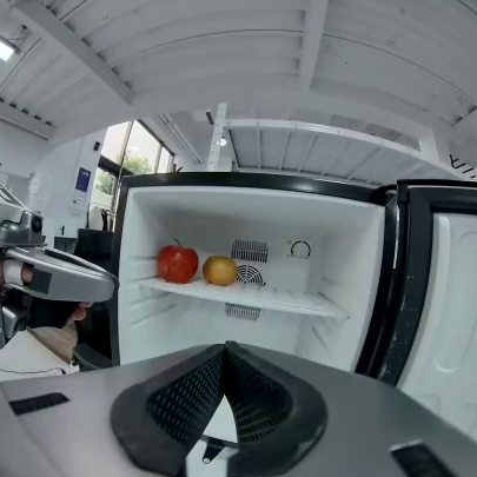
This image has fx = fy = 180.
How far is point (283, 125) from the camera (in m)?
0.800
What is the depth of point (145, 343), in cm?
32.9
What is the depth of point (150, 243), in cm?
31.8
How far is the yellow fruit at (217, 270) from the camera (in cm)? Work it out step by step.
True size ≈ 6.6 cm
Edges: (203, 270), (237, 270)
Size in pixels = 237 − 203 = 34 px
Distance from the camera = focal length × true size / size in pixels = 180 × 6.6 / 34 = 34.9 cm
